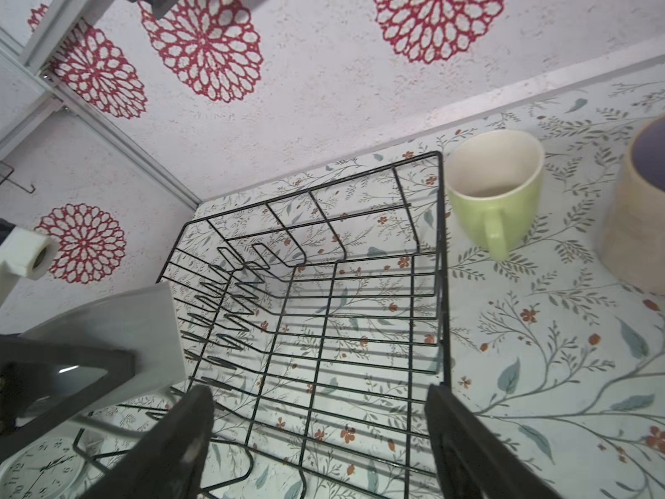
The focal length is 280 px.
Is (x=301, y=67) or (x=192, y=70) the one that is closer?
(x=301, y=67)

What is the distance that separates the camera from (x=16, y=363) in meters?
0.154

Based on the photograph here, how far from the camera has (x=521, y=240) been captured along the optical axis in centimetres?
32.5

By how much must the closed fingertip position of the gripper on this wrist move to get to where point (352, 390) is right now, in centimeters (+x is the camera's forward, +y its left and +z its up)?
(21.8, -2.6, -9.7)

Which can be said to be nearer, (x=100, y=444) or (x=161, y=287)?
(x=161, y=287)

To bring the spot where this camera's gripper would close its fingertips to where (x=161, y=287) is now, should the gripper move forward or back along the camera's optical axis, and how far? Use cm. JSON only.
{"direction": "forward", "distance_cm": 12.2}

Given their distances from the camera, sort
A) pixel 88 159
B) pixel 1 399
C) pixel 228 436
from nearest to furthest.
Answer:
pixel 1 399, pixel 228 436, pixel 88 159

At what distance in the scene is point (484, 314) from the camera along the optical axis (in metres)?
0.305

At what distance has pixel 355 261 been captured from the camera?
422 mm

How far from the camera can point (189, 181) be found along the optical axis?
78.0 centimetres

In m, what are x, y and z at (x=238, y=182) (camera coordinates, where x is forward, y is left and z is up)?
(0.747, 0.258, 0.170)

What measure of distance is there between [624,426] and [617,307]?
9.0 centimetres

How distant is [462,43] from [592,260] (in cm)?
32.5

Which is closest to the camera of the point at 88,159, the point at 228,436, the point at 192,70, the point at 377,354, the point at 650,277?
the point at 650,277

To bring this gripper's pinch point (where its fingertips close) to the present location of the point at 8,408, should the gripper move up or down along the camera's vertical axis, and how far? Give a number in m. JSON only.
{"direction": "down", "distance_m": 0.035}

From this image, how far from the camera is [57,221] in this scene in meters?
0.575

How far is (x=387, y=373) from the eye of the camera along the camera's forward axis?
12.67 inches

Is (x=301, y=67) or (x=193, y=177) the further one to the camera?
(x=193, y=177)

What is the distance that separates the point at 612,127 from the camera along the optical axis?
34.1cm

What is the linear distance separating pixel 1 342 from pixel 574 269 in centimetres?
44.9

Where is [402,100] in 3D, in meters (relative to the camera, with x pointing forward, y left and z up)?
(0.497, -0.122, 0.246)

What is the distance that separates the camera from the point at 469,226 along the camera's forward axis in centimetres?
29.6

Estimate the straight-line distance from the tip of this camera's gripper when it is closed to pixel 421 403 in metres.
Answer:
0.237

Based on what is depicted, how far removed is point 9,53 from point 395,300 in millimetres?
841

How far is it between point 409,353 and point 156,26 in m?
0.617

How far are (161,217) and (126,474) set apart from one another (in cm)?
85.0

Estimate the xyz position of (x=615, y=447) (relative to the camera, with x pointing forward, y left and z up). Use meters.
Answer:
(0.220, -0.210, -0.137)
